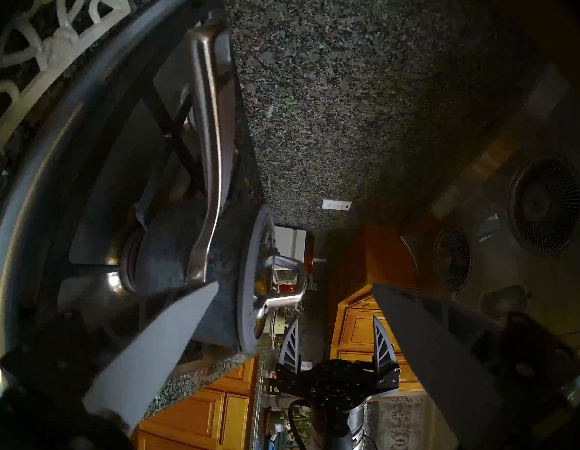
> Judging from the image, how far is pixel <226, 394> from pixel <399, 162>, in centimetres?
158.6 cm
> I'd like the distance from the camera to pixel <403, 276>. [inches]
38.1 in
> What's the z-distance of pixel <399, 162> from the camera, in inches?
26.7 in
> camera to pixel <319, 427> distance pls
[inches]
9.9 in
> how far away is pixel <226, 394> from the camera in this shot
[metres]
1.366 m
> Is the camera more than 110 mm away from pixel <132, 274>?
yep
